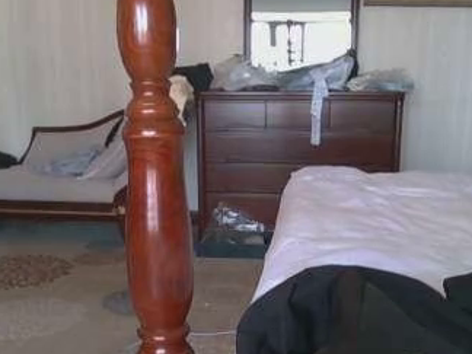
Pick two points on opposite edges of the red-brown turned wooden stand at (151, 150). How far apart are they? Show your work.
True span ≈ 7.2 cm
Opposite edges: (128, 152), (181, 149)
Span in pixels = √((181 - 128)² + (152 - 149)²) = 53 px
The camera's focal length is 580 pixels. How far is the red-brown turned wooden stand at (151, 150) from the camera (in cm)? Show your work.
Depth = focal length · true span / span in pixels = 580 · 7.2 / 53 = 78.8 cm
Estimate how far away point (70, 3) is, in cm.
374.2
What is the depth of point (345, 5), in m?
3.536
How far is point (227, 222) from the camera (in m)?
3.409
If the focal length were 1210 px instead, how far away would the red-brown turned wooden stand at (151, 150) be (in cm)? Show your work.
Depth = focal length · true span / span in pixels = 1210 · 7.2 / 53 = 164.4 cm
